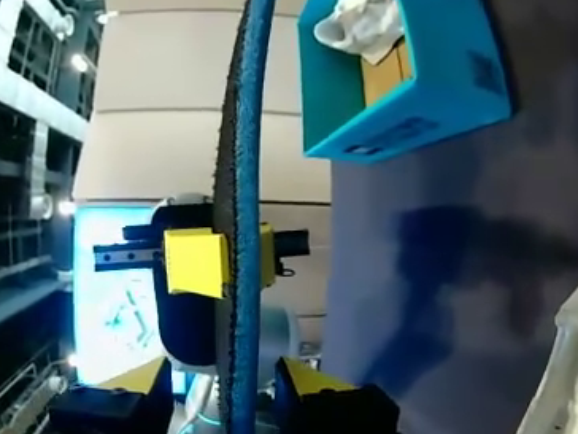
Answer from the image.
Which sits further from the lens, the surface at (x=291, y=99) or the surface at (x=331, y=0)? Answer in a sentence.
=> The surface at (x=291, y=99) sits farther back.
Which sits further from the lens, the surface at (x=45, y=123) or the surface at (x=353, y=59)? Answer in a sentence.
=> The surface at (x=45, y=123) sits farther back.
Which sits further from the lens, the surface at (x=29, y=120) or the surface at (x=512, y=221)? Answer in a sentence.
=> The surface at (x=29, y=120) sits farther back.
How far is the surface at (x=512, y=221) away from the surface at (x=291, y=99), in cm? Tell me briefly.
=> Roughly 204 centimeters in a straight line.
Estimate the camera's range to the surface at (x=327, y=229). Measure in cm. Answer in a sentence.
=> It's about 201 centimeters away.
